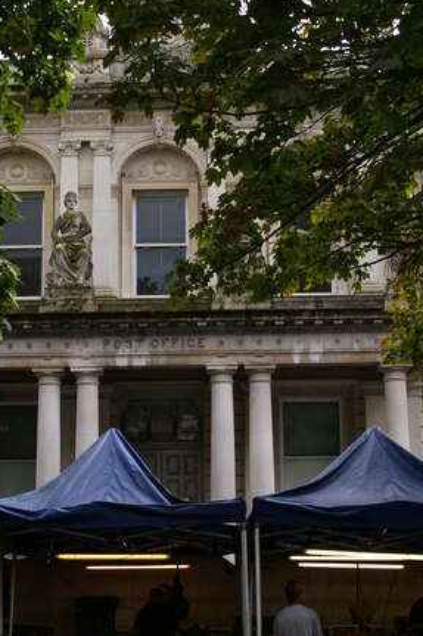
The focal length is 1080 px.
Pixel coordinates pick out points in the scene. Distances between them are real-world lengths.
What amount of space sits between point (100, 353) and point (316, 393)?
5.42 metres

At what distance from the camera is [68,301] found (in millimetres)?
23116

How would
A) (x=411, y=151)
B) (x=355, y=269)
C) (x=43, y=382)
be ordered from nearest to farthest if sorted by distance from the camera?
(x=411, y=151)
(x=355, y=269)
(x=43, y=382)

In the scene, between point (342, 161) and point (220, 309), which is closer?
point (342, 161)

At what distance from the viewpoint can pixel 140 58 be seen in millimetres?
11082

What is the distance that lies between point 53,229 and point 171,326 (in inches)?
138

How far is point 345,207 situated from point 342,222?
0.95 ft

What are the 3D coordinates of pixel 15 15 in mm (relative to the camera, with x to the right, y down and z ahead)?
(-2448, -3771, 13584)

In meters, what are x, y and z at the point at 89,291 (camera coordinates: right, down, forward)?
(-2.63, -0.57, 23.31)

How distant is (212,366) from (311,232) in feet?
29.2

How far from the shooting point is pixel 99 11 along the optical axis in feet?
37.5

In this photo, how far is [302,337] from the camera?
75.1 ft

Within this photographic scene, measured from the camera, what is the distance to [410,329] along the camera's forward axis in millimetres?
17184

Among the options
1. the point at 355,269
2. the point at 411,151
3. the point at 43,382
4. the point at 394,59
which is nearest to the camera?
the point at 394,59

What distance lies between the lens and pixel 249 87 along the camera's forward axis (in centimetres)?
962

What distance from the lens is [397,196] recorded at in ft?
45.5

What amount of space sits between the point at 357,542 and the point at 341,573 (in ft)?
7.50

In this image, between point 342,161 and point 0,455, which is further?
point 0,455

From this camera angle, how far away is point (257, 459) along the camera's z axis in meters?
22.5

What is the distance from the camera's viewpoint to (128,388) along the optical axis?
2517 cm

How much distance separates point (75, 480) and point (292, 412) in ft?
39.7

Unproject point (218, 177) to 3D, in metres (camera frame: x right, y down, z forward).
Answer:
(0.08, -1.55, 12.07)
